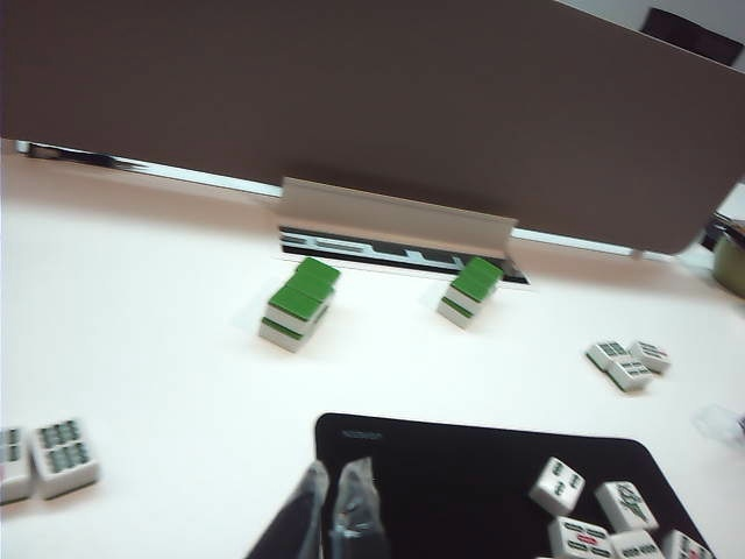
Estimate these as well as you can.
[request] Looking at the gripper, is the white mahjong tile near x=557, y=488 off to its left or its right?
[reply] Right.
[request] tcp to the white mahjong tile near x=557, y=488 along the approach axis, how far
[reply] 24.8 centimeters.
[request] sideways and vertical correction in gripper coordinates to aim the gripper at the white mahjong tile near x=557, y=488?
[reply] Right: 15.6 centimeters, down: 29.6 centimeters.
